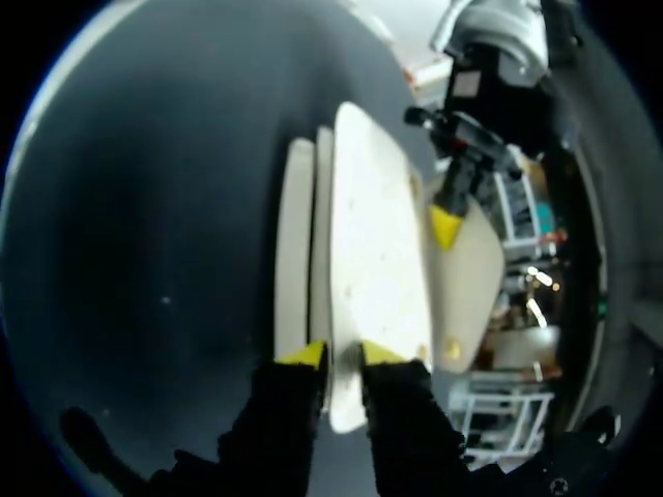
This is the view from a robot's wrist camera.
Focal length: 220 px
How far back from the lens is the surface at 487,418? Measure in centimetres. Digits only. 232.5
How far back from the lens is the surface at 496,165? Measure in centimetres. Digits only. 14.2
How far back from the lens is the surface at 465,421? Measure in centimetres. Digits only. 245.7
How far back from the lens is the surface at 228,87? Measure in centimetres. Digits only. 11.4
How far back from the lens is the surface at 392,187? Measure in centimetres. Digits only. 16.0
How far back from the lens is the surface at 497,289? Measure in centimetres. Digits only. 13.3
